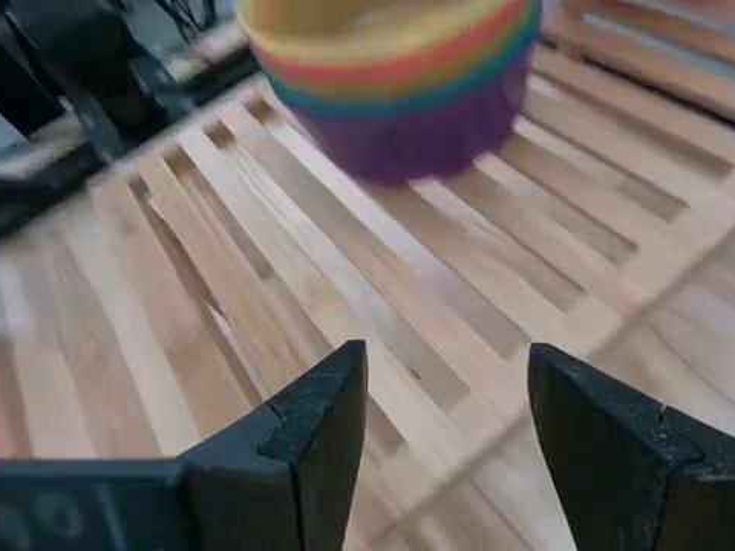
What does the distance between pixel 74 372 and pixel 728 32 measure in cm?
53.0

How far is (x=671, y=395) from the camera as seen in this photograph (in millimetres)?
295

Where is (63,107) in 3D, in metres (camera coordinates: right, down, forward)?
(-0.529, -0.293, 0.912)

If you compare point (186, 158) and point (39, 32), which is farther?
point (39, 32)

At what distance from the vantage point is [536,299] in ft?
0.58

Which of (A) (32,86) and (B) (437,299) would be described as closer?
(B) (437,299)

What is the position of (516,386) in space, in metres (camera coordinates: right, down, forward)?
(0.049, 0.037, 0.161)

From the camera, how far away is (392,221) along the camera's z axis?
8.59 inches

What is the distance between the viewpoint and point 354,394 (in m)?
0.09

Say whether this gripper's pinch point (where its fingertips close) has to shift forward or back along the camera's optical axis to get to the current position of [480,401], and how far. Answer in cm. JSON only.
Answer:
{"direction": "forward", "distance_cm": 5.3}

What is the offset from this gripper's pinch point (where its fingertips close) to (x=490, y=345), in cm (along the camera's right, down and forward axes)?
(2.4, 0.5, 6.4)

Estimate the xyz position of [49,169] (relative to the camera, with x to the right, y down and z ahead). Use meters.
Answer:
(-0.386, -0.130, 0.638)

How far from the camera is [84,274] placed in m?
0.54

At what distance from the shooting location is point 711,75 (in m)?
0.21

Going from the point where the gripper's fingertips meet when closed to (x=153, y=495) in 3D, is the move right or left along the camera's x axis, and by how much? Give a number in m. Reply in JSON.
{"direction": "left", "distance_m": 0.034}

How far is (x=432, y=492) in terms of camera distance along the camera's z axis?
0.494 feet

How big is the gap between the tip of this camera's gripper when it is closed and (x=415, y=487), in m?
0.06

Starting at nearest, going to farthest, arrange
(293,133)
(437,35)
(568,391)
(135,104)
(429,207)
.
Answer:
(568,391) → (437,35) → (429,207) → (293,133) → (135,104)

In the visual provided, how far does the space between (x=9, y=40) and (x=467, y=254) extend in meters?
0.95

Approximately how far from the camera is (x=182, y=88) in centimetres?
65.7

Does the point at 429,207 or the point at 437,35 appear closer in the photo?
the point at 437,35

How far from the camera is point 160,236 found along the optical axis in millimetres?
257

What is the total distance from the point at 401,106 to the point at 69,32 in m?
0.48

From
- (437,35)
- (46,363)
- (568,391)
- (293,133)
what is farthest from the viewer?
(46,363)

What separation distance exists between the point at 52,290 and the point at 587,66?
541 mm

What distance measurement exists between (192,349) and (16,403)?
13.92 inches

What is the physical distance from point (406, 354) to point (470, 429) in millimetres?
36
